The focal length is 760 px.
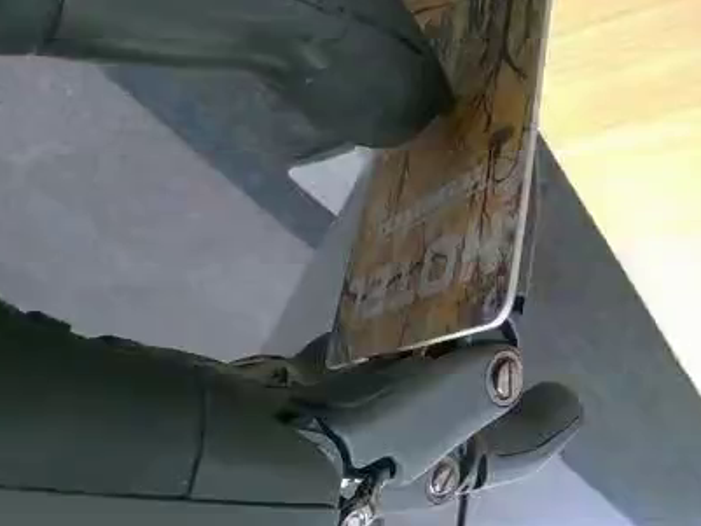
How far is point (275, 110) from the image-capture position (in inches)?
57.15

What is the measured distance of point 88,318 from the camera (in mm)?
2463

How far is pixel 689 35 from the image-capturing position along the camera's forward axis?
236 millimetres

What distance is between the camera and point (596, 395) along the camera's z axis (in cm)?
232.7

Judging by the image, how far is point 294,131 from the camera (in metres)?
1.495

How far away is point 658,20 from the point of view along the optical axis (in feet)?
0.767
